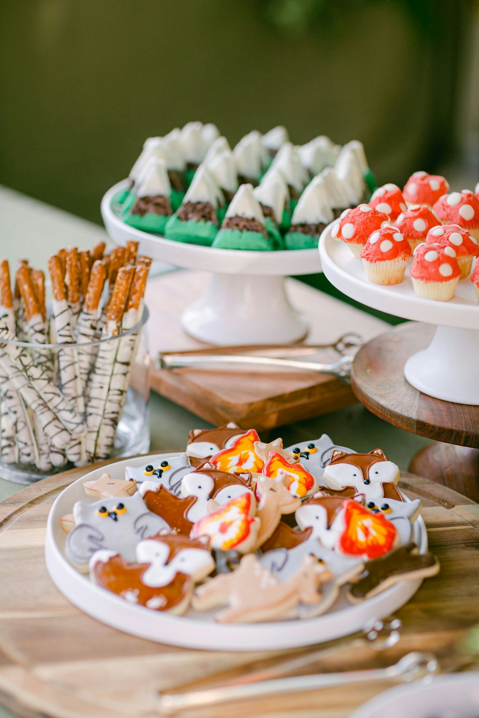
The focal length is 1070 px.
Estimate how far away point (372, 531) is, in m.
0.739
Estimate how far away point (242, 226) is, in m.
1.048
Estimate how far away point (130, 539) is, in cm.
75.5
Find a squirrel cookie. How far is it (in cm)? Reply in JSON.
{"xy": [261, 591], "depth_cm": 70.1}
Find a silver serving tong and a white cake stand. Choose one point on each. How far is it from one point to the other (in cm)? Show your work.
Silver serving tong: at (269, 357), depth: about 108.0 cm
White cake stand: at (230, 285), depth: about 116.1 cm
Gap in the image plane: about 8.8 cm
Depth gap = 116.1 - 108.0 = 8.1 cm
Straight-line distance = sqrt(gap in the image plane^2 + depth gap^2) = sqrt(8.8^2 + 8.1^2) = 12.0 cm
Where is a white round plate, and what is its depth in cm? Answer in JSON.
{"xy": [194, 620], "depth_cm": 70.0}
